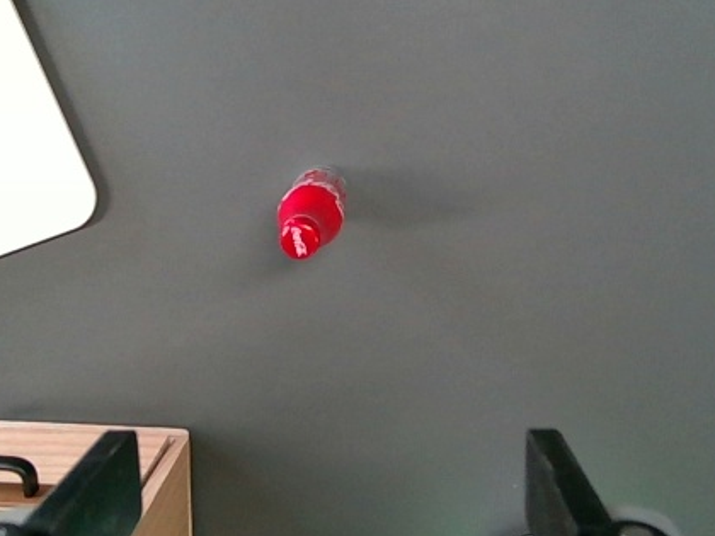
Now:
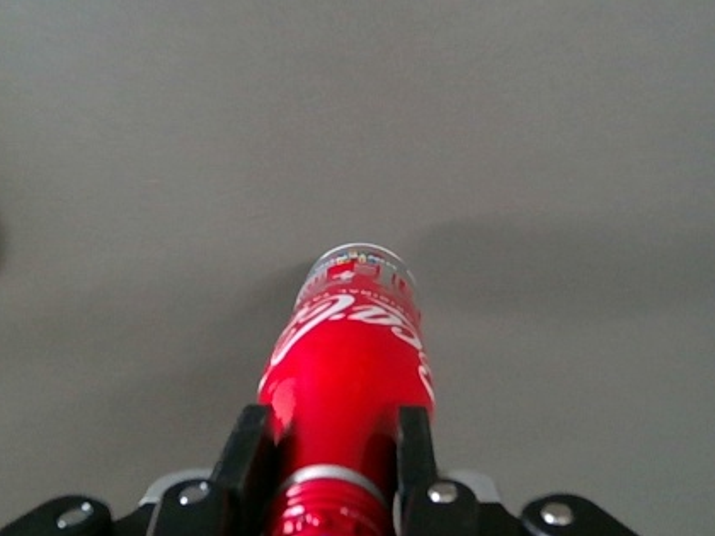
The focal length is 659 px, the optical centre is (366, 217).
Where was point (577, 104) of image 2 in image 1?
[426, 105]
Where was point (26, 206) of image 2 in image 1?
[119, 176]
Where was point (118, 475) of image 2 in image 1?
[173, 335]
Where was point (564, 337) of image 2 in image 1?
[431, 241]
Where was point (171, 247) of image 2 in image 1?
[201, 196]
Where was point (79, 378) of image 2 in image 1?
[150, 276]
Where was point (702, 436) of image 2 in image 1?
[520, 300]
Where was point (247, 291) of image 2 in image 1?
[245, 220]
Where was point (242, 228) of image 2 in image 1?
[241, 184]
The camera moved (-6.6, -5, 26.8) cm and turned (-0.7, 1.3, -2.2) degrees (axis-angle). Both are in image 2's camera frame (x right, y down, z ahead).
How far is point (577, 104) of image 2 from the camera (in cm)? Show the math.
Same point in image 1: (426, 105)
Lens distortion: small
Without the rotation = (426, 105) rotated by (0.7, -1.3, 2.2) degrees = (415, 99)
Disparity in x = 415 - 577 = -162 px
Pixels from centre = 415 - 366 = 49 px
Depth = (focal length * move right - pixels from centre * move ahead) / disparity = (659 * (-6.6) - 49 * 26.8) / (-162) = (-4349.4 - 1313.2) / (-162) = -5662.6 / (-162) = 35.0 cm
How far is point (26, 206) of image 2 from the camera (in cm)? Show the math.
Same point in image 1: (119, 176)
Lens distortion: small
Without the rotation = (119, 176) rotated by (0.7, -1.3, 2.2) degrees = (103, 158)
Disparity in x = 103 - 26 = 77 px
Pixels from centre = 103 - 366 = -263 px
Depth = (focal length * move right - pixels from centre * move ahead) / disparity = (659 * (-6.6) - (-263) * 26.8) / 77 = (-4349.4 - (-7048.4)) / 77 = 2699 / 77 = 35.1 cm
